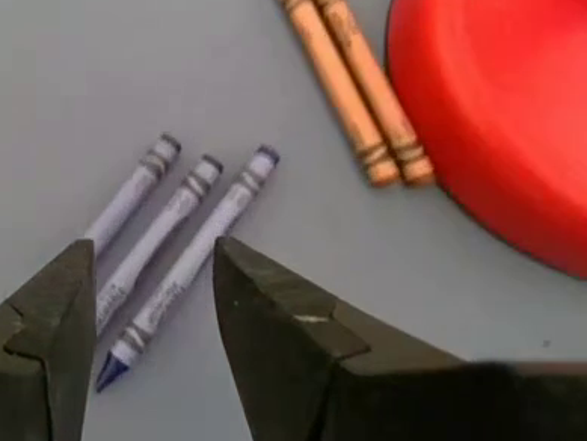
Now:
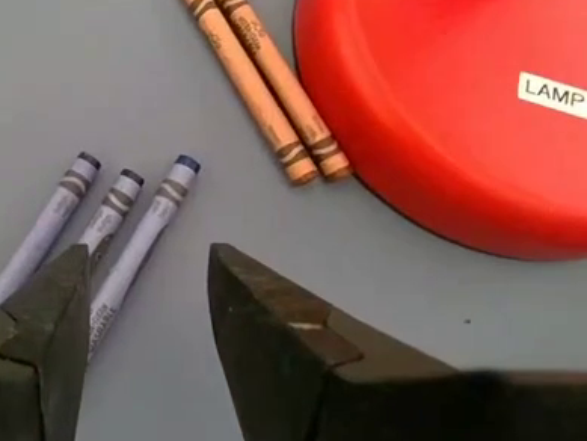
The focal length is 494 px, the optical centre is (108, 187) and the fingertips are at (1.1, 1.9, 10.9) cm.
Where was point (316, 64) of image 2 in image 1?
[407, 66]
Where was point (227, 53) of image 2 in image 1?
[316, 49]
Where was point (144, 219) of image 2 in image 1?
[219, 206]
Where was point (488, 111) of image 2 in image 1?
out of view
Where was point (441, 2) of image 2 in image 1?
[551, 12]
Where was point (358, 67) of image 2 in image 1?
[454, 73]
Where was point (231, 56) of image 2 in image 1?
[321, 52]
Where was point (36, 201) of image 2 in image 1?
[117, 176]
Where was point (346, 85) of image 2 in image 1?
[437, 90]
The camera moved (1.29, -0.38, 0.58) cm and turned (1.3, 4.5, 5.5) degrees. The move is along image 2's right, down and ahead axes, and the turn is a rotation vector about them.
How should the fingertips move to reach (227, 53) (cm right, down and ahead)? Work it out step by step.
Match in image 1: (316, 49)
Lens distortion: small
Without the rotation = (316, 49) rotated by (-1.3, -4.5, -5.5) degrees = (258, 48)
Shift in x = 258 - 227 = 31 px
Pixels from centre = 258 - 108 = 150 px
Depth = (focal length * move right - pixels from centre * move ahead) / shift = (494 * 1.29 - 150 * 0.58) / 31 = (637.26 - 87) / 31 = 550.26 / 31 = 17.8 cm
Right of the camera = (x - centre x) * depth / focal length = (227 - 108) * 17.8 / 494 = 4.3 cm
Down from the camera = (y - centre y) * depth / focal length = (53 - 187) * 17.8 / 494 = -4.8 cm
From the fingertips = (right, down, depth) - fingertips = (4.3, -4.8, 17.8) - (1.1, 1.9, 10.9) = (3.2, -6.7, 6.9) cm
If I closed now, would that point be between the fingertips? no
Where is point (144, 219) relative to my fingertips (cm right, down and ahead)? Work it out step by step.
Match in image 1: (219, 206)
Lens distortion: small
Without the rotation = (219, 206) rotated by (-1.3, -4.5, -5.5) degrees = (181, 208)
Shift in x = 181 - 144 = 37 px
Pixels from centre = 181 - 108 = 73 px
Depth = (focal length * move right - pixels from centre * move ahead) / shift = (494 * 1.29 - 73 * 0.58) / 37 = (637.26 - 42.34) / 37 = 594.92 / 37 = 16.1 cm
Right of the camera = (x - centre x) * depth / focal length = (144 - 108) * 16.1 / 494 = 1.2 cm
Down from the camera = (y - centre y) * depth / focal length = (219 - 187) * 16.1 / 494 = 1.0 cm
From the fingertips = (right, down, depth) - fingertips = (1.2, 1.0, 16.1) - (1.1, 1.9, 10.9) = (0.1, -0.9, 5.2) cm
If I closed now, would that point be between the fingertips? no
